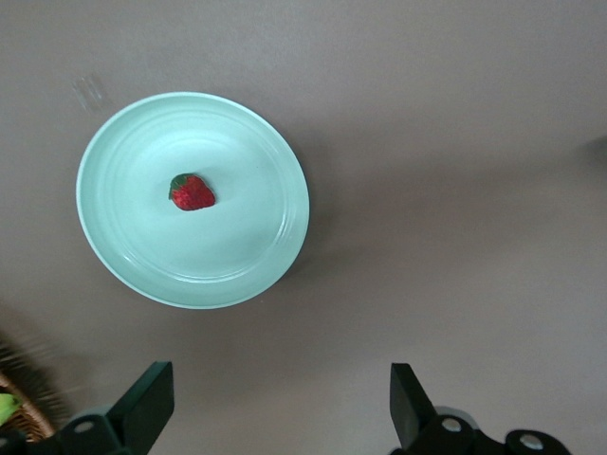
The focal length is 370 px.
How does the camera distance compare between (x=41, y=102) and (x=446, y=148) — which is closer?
(x=41, y=102)

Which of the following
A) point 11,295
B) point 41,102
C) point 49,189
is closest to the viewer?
point 41,102

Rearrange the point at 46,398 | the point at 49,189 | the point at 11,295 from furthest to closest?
the point at 46,398
the point at 11,295
the point at 49,189

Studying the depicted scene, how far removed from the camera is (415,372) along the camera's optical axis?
17.51 inches

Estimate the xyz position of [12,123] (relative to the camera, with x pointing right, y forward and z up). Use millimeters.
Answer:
(-246, 305, 90)

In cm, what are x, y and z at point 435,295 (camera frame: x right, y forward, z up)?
(14.5, 41.1, -7.1)

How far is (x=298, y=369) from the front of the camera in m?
0.423

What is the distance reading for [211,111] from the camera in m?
0.311

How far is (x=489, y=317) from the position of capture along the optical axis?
430 millimetres

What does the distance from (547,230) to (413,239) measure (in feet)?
0.505

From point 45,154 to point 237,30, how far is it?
7.75 inches

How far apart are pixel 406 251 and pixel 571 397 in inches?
13.42

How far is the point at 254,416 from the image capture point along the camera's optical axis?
439 millimetres

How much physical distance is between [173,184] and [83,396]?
27.4 centimetres

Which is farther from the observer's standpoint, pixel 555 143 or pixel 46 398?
pixel 46 398

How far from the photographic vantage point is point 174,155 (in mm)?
326

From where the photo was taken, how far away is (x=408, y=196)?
36.8cm

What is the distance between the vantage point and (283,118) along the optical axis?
0.329 meters

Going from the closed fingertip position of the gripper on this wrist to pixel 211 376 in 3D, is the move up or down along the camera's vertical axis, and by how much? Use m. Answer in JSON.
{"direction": "down", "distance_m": 0.102}

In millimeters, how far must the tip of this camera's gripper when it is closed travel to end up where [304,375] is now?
284

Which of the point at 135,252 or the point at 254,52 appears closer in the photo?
the point at 254,52

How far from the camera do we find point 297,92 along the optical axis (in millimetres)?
324

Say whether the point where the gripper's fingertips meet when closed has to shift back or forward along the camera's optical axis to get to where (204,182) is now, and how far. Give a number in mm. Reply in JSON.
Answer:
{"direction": "forward", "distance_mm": 173}

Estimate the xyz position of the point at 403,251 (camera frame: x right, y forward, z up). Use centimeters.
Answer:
(10.2, 38.8, -2.1)

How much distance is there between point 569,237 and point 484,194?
0.404 ft

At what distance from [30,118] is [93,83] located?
0.061 meters

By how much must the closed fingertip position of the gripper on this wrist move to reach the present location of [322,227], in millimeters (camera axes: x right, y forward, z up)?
(27, 204, 67)
